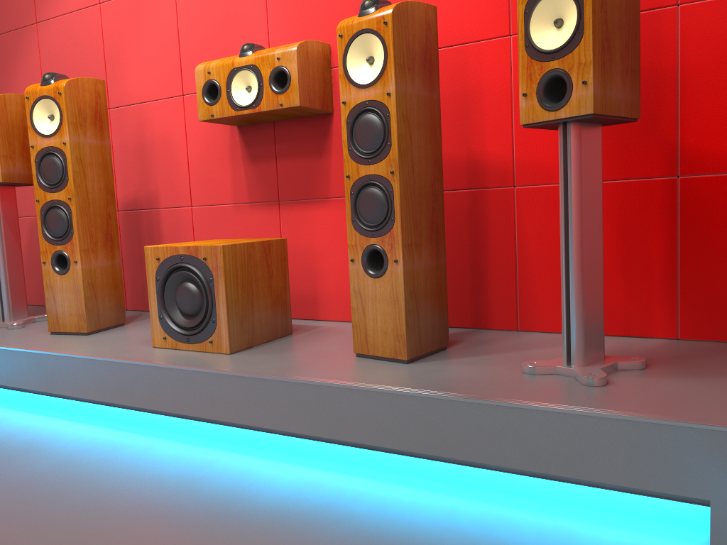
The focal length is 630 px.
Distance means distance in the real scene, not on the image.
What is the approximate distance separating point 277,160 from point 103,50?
1.18m

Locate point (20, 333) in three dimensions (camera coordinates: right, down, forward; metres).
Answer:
(-1.45, 0.26, 2.67)

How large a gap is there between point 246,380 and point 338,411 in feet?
1.02

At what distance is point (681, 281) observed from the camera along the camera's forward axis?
192 cm

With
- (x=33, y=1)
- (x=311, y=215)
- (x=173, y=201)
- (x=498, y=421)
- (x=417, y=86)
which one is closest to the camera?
(x=498, y=421)

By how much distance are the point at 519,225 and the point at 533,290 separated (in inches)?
9.0

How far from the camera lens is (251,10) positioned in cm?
260

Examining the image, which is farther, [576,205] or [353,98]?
[353,98]

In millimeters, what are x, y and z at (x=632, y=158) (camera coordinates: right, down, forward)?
(834, -354, 1954)

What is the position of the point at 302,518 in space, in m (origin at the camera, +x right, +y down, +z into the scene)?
(-0.14, 0.57, 1.45)

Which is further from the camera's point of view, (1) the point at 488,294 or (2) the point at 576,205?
(1) the point at 488,294

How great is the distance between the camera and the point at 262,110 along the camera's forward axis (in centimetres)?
235

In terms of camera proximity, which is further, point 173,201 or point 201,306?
point 173,201

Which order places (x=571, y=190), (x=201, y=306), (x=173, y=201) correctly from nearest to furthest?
1. (x=571, y=190)
2. (x=201, y=306)
3. (x=173, y=201)

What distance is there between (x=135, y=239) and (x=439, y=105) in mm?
1832

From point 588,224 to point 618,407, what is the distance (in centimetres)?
48

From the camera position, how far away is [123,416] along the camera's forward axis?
2.27 m

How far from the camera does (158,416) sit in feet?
7.36

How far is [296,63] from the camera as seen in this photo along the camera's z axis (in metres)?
2.25

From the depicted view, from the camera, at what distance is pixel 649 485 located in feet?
4.21

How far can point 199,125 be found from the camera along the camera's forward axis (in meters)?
2.81

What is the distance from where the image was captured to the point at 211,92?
2.50 m

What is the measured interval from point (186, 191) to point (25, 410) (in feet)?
3.70
